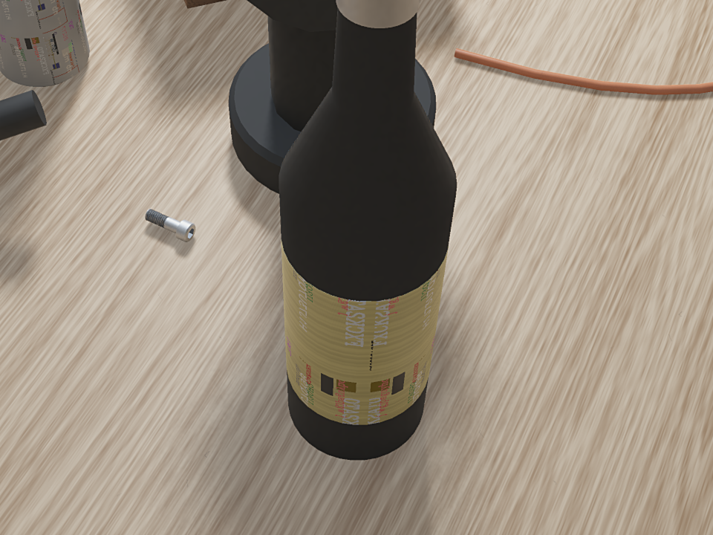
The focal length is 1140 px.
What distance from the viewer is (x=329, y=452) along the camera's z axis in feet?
2.00

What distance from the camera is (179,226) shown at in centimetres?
68.8

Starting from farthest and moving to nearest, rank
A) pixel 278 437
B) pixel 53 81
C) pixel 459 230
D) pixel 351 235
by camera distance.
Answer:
1. pixel 53 81
2. pixel 459 230
3. pixel 278 437
4. pixel 351 235

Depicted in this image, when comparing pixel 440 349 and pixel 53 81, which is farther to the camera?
pixel 53 81

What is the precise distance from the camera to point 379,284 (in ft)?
1.58

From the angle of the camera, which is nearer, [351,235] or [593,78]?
[351,235]

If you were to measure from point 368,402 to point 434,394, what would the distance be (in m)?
0.09

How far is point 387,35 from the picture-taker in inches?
15.78

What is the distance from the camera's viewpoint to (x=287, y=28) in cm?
64.5

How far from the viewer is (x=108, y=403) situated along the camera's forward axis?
628mm

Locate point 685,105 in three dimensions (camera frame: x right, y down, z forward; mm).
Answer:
(225, -110, 777)

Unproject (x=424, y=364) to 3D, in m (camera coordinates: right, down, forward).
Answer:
(0.034, 0.048, 0.565)

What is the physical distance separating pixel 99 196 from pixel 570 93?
32.5cm

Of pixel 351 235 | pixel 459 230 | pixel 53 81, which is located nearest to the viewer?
pixel 351 235

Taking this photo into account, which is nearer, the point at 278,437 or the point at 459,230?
the point at 278,437

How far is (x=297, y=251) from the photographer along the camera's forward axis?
48.6 centimetres

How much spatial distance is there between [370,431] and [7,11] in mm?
354

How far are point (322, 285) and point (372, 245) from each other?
0.04 metres

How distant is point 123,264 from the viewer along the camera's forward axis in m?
0.68

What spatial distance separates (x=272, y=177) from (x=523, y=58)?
0.704 ft

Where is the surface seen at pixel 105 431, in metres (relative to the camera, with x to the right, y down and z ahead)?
(-0.136, 0.089, 0.618)

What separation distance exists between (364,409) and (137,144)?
274 mm

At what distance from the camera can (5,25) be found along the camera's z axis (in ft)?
2.37
